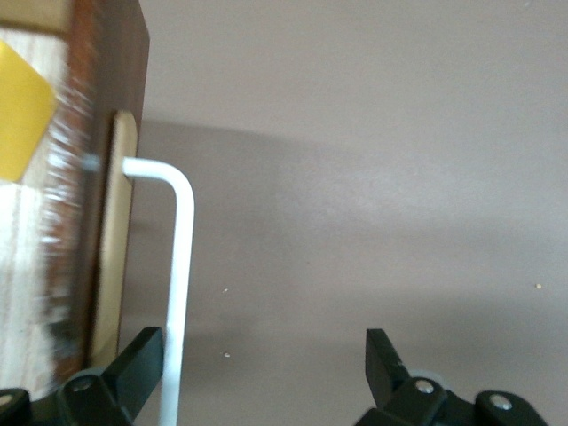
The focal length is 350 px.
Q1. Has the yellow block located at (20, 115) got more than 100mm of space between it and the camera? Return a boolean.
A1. True

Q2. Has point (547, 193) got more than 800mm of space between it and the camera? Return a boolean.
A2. False

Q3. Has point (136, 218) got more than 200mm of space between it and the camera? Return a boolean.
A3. True

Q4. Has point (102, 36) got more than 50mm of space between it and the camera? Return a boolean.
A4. True

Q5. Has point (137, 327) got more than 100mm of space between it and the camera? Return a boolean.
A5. True

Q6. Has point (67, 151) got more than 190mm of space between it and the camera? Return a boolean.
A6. False

